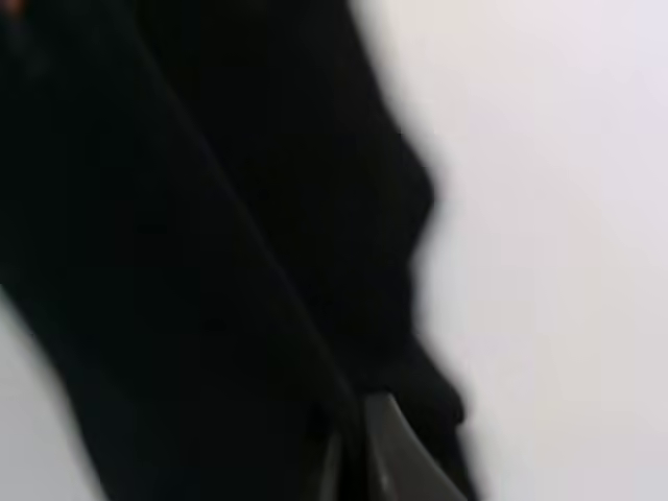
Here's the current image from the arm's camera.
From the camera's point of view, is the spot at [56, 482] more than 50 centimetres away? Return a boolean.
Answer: False
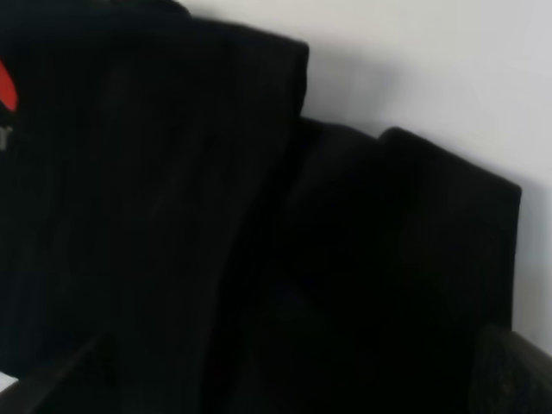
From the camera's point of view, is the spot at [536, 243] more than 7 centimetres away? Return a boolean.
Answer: True
